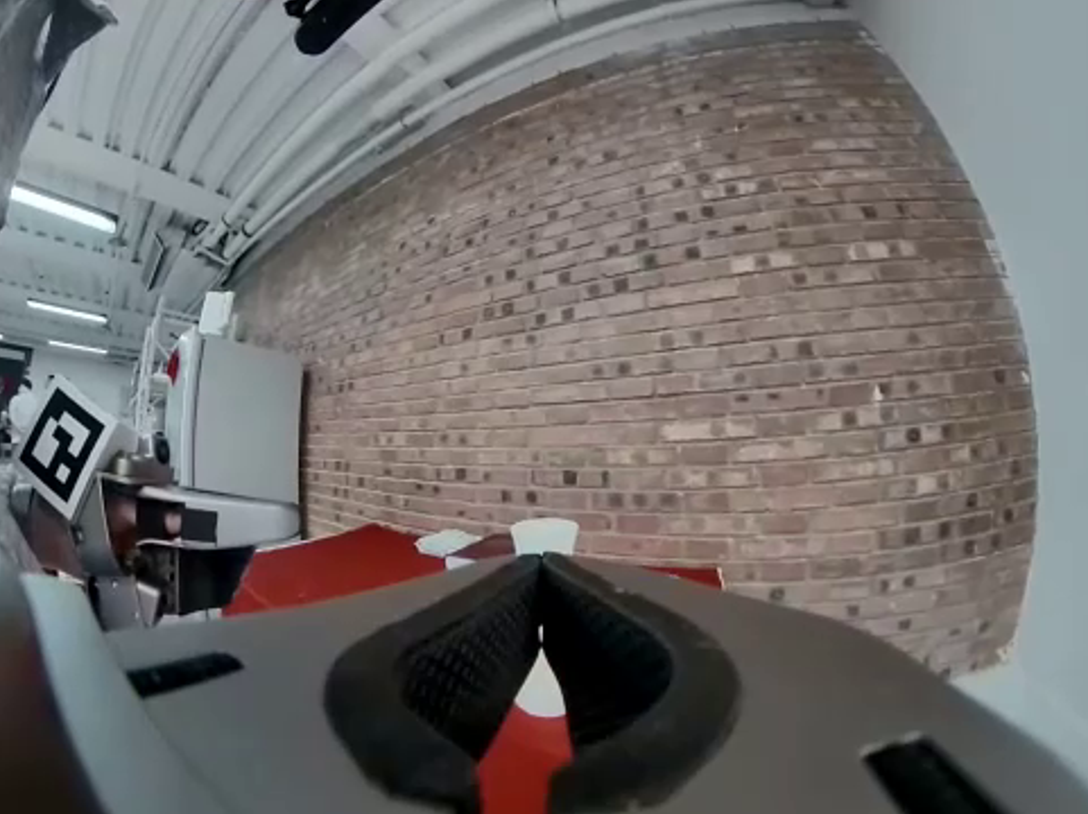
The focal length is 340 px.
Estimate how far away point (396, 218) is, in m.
1.386
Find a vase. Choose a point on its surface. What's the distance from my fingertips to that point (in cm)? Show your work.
Where the fingertips would meet: at (519, 553), depth ~ 10.7 cm
Vase: at (546, 537), depth ~ 37.8 cm
Ahead = object depth - fingertip depth = 37.8 - 10.7 = 27.1 cm
Right of the fingertips ~ 1.4 cm
Down from the fingertips ~ 11.4 cm
Total distance = sqrt(ahead**2 + right**2 + down**2) = sqrt(27.1**2 + 1.4**2 + 11.4**2) = 29.4 cm
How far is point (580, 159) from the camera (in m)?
1.010
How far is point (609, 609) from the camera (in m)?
0.070
